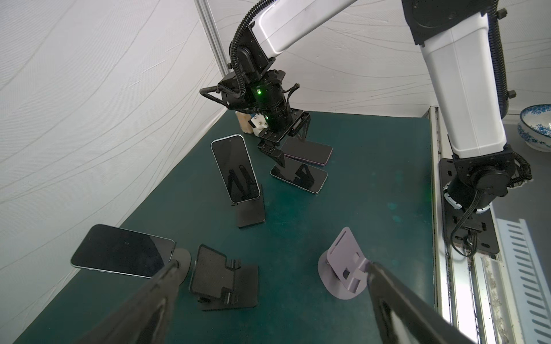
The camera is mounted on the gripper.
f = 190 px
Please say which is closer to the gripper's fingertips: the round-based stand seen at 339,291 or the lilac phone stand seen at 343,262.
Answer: The lilac phone stand
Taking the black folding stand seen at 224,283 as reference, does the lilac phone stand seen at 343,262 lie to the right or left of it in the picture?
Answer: Right
